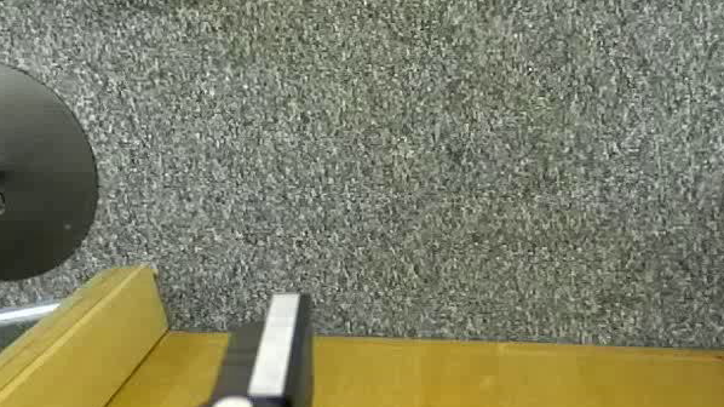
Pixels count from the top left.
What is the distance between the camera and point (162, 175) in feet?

4.1 ft

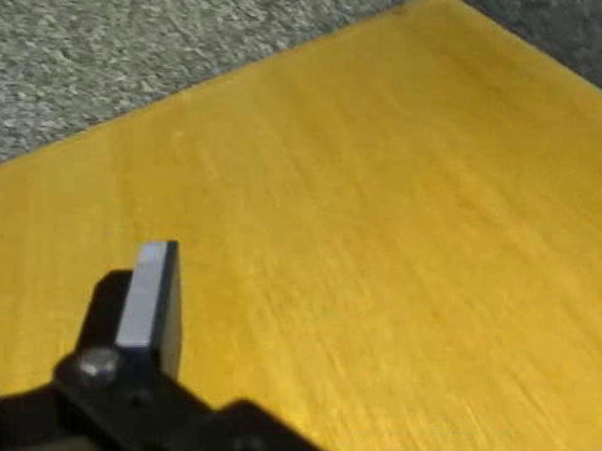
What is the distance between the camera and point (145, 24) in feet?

3.7 ft

